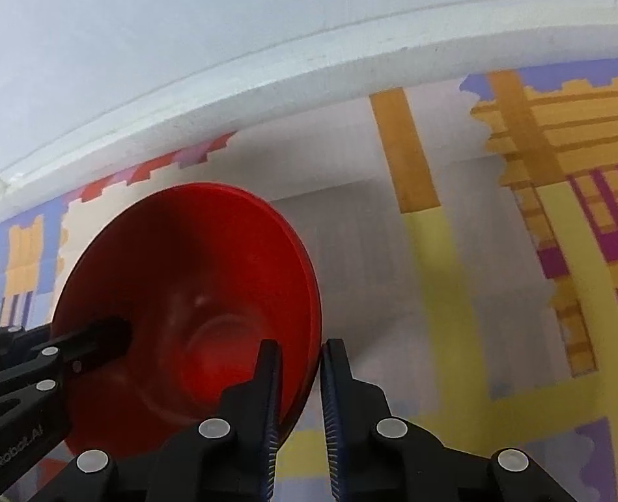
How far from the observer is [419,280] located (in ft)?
0.700

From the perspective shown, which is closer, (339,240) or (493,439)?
(493,439)

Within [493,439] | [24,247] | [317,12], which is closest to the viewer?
[493,439]

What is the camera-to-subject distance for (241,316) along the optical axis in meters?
0.174

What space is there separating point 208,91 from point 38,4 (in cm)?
14.5

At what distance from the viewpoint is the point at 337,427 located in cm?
8.3

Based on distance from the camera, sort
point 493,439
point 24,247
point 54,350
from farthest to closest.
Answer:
point 24,247
point 493,439
point 54,350

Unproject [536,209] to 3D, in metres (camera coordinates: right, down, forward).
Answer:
(0.135, -0.024, 0.211)

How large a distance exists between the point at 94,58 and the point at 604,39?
392 millimetres

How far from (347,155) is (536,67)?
0.165 meters

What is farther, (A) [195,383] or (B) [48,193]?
(B) [48,193]

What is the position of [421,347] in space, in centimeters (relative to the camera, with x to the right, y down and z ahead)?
(5.7, 4.9, 19.7)

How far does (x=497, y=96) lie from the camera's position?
24.6 cm

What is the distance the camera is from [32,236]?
322 millimetres

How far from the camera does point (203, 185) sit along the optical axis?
6.03 inches

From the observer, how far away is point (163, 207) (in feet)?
0.532

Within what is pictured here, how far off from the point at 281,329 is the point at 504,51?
0.248 meters

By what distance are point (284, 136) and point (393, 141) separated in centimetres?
7.7

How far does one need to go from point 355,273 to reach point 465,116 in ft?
0.436

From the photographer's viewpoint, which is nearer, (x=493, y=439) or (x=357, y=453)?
(x=357, y=453)

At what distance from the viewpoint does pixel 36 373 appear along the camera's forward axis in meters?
0.111

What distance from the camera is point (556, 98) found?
0.767ft

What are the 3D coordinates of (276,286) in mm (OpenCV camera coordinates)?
(-13, 14, 158)
